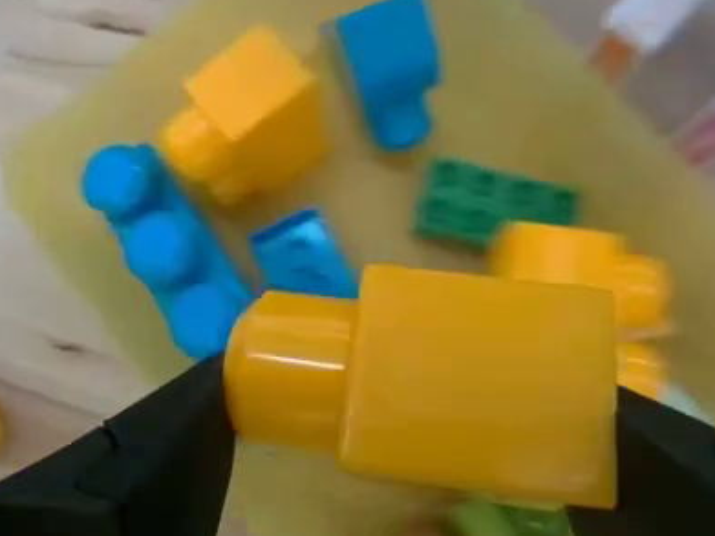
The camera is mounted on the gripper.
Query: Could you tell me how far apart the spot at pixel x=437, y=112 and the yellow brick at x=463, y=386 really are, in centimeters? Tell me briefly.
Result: Around 21.3 centimeters.
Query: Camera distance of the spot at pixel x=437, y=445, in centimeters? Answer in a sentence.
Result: I'd say 8.2 centimeters.
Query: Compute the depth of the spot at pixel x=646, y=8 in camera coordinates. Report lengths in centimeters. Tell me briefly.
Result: Looks like 20.6 centimeters.
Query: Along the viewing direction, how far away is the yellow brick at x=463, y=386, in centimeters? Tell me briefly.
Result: Roughly 8.4 centimeters from the viewpoint.
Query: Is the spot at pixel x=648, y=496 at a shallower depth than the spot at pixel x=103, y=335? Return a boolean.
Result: True
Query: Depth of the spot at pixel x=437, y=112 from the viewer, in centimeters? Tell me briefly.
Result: Close to 27.6 centimeters.
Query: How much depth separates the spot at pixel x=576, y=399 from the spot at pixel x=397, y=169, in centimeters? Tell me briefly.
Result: Just about 19.0 centimeters.
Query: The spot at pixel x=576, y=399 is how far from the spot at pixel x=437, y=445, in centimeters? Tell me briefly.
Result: 2.0 centimeters
